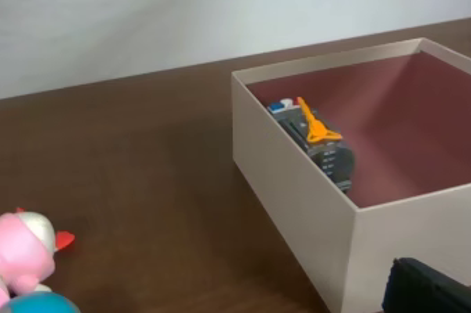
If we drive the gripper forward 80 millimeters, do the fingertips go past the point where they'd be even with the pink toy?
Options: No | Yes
No
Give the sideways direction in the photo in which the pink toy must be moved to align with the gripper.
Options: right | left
right
